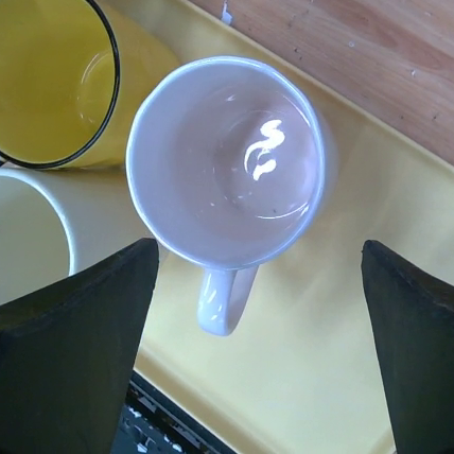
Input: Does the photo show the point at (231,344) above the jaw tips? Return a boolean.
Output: false
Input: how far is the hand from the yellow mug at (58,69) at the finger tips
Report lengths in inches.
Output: 7.3 inches
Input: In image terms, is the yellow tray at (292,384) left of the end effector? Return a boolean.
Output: false
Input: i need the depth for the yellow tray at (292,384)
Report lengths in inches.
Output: 10.3 inches
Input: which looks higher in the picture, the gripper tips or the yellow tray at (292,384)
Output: the gripper tips
